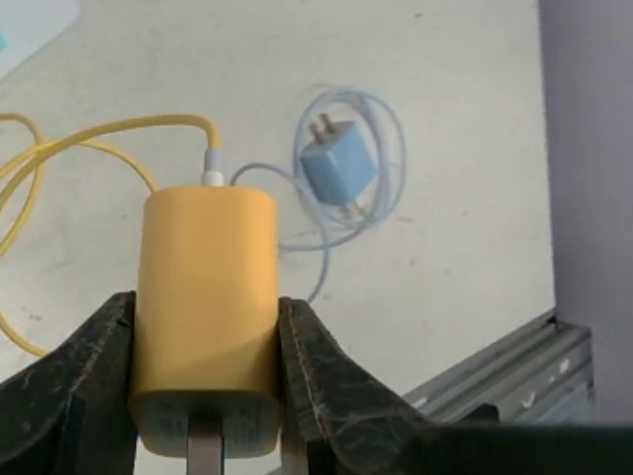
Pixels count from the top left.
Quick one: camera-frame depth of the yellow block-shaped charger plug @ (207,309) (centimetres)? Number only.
12.3

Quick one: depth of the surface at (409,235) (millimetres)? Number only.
580

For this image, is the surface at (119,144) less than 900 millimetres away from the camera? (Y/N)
Y

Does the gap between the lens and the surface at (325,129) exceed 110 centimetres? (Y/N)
N

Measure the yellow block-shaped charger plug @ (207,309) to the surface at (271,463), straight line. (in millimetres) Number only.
391

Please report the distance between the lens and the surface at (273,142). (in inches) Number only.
18.4

